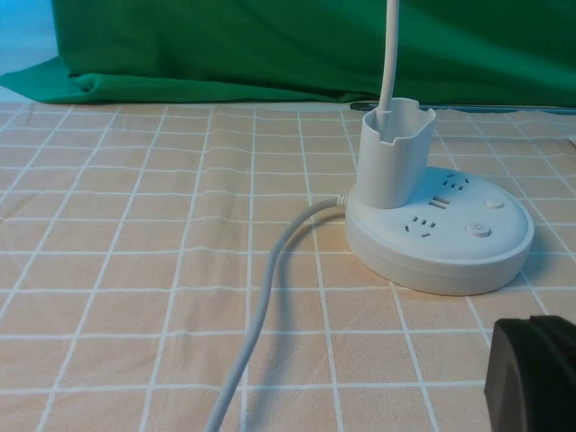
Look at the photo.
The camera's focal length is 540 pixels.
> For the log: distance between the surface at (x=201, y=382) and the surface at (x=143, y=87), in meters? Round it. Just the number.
0.38
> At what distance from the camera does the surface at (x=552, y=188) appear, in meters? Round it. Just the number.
0.47
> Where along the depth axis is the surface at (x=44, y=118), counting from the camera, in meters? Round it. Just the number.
0.54
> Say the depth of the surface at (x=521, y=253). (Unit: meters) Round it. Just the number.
0.34
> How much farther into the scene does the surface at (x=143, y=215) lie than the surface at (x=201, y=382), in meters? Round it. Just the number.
0.13
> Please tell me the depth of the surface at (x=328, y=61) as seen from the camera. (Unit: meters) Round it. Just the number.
0.60
